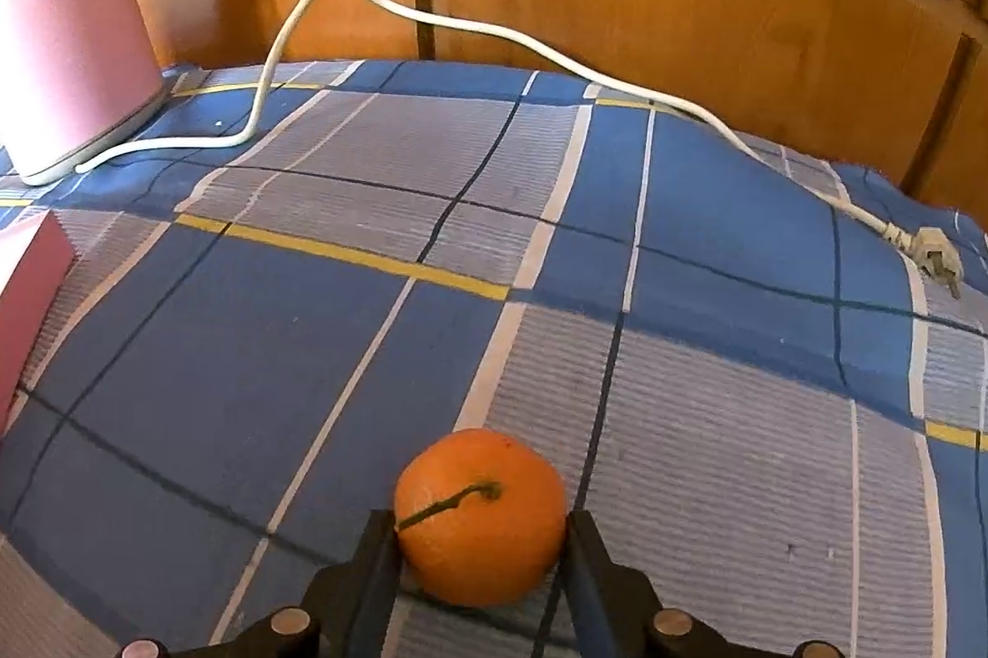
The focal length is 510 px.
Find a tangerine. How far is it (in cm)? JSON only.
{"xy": [479, 506], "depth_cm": 10.5}
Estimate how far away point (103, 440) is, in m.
0.14
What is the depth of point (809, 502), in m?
0.14
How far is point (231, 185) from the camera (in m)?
0.23
